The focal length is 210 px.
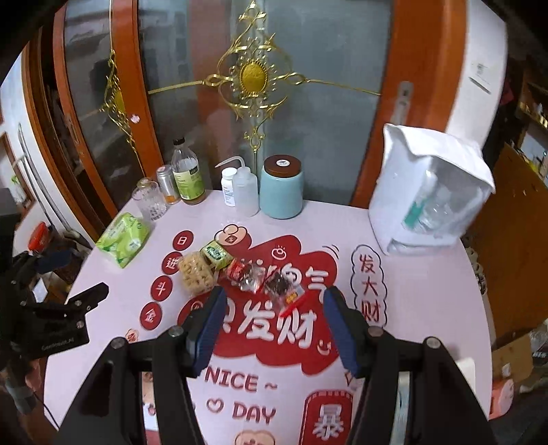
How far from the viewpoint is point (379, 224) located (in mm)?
458

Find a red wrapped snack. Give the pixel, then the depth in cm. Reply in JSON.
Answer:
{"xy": [239, 270], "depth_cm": 40.2}

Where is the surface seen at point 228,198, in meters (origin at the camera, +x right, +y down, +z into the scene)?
(-0.124, -0.099, 0.543)

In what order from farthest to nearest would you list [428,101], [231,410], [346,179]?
1. [346,179]
2. [428,101]
3. [231,410]

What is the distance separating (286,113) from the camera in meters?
0.45

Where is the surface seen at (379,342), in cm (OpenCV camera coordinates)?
(3.9, 4.0, 6.4)

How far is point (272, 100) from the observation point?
420 millimetres

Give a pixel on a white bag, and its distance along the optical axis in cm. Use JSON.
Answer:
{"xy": [431, 188], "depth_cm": 33.2}

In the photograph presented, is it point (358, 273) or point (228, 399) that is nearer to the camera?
point (228, 399)

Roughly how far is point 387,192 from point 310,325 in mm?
323

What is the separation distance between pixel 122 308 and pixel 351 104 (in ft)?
2.31

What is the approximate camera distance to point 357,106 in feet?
1.30

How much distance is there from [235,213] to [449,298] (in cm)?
61.5

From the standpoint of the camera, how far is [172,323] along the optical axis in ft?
1.15

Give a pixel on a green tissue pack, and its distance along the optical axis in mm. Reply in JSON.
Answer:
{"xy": [123, 238], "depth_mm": 435}

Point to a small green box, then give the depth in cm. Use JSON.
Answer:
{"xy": [214, 254], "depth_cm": 43.9}

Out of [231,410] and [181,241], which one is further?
[181,241]

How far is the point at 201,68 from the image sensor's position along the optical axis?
0.36m

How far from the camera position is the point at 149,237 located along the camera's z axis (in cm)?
48.8

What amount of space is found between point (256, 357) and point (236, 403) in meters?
0.09

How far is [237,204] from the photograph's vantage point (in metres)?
0.52
